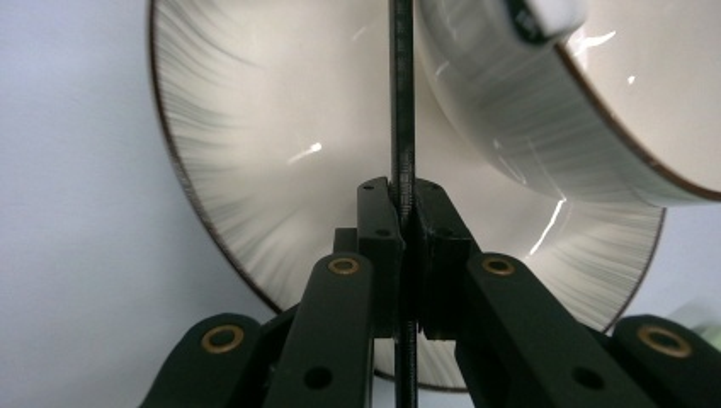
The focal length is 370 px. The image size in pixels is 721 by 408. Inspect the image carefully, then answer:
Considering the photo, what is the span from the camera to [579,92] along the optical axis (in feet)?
0.210

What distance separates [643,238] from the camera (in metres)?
0.135

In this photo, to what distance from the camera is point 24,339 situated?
0.294ft

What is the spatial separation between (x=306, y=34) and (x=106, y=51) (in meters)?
0.058

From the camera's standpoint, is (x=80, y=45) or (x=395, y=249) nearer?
(x=395, y=249)

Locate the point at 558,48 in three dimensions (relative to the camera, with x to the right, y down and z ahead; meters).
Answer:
(0.034, -0.026, 0.062)

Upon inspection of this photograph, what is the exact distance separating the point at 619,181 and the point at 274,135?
0.089 meters

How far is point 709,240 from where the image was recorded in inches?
7.82

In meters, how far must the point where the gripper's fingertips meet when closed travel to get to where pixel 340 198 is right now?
0.019

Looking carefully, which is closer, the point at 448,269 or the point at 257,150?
the point at 448,269

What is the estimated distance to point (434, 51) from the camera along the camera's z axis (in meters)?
0.090

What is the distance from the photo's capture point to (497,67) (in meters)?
0.073

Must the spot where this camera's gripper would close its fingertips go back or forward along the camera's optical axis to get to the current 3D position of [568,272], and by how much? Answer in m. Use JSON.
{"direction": "forward", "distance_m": 0.023}

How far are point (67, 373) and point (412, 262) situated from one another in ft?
0.297

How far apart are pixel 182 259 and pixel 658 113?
16.1 cm

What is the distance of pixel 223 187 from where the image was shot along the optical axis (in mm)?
94

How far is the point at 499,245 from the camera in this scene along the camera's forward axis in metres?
0.137

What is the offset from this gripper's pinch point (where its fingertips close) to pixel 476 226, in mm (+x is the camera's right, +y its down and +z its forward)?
(33, 2, 23)

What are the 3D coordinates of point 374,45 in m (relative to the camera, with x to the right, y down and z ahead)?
(0.006, -0.056, 0.130)

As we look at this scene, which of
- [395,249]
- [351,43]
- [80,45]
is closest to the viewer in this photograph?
[395,249]

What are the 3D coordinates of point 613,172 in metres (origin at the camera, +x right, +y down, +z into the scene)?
(0.052, -0.006, 0.074)

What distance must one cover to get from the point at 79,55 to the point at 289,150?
2.48 inches

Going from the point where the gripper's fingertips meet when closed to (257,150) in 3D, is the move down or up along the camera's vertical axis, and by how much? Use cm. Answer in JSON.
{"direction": "up", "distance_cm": 2.2}

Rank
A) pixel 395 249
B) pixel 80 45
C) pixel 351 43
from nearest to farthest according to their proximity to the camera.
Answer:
pixel 395 249
pixel 80 45
pixel 351 43

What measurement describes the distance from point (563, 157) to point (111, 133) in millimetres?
115

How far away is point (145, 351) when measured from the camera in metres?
0.098
